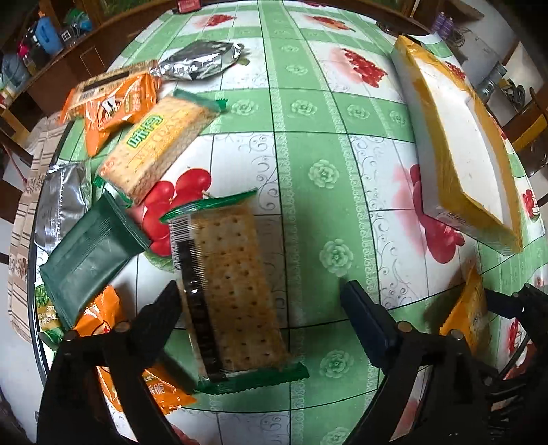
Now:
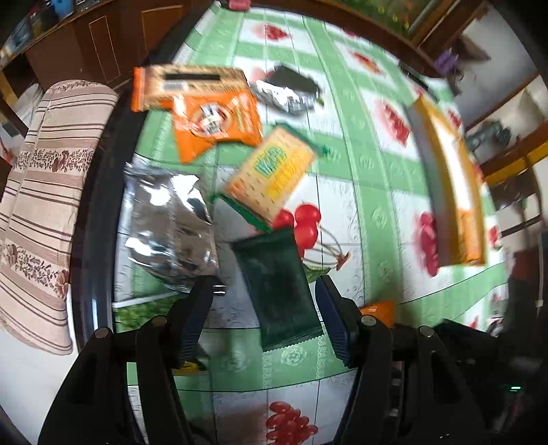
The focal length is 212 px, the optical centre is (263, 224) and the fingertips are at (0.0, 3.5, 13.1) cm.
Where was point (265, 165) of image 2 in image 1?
[137, 137]
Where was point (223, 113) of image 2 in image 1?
[120, 102]
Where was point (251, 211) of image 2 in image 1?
[116, 186]
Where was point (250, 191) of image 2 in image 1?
[117, 166]
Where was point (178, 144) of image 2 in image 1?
[86, 141]
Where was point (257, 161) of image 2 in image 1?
[132, 135]
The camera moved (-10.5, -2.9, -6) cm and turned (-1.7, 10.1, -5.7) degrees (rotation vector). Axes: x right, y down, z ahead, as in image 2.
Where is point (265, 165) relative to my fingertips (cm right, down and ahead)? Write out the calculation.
Match in image 1: (137, 137)
Lens distortion: too large to triangulate
Estimated depth ≈ 16.4 cm
Right of the camera = (x - centre x) * depth / focal length = (265 - 263) * 16.4 / 212 = 0.2 cm
Down from the camera = (y - centre y) * depth / focal length = (165 - 224) * 16.4 / 212 = -4.6 cm
From the fingertips = (right, down, depth) - fingertips = (0.2, -4.6, 16.4) - (0.0, 3.5, 13.1) = (0.2, -8.1, 3.3) cm
Between the fingers? no
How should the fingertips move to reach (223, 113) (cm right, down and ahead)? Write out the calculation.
Match in image 1: (120, 102)
Lens distortion: too large to triangulate
Estimated depth ≈ 16.5 cm
Right of the camera ≈ -3.5 cm
Down from the camera ≈ -9.8 cm
From the fingertips = (right, down, depth) - fingertips = (-3.5, -9.8, 16.5) - (0.0, 3.5, 13.1) = (-3.5, -13.3, 3.4) cm
Between the fingers? no
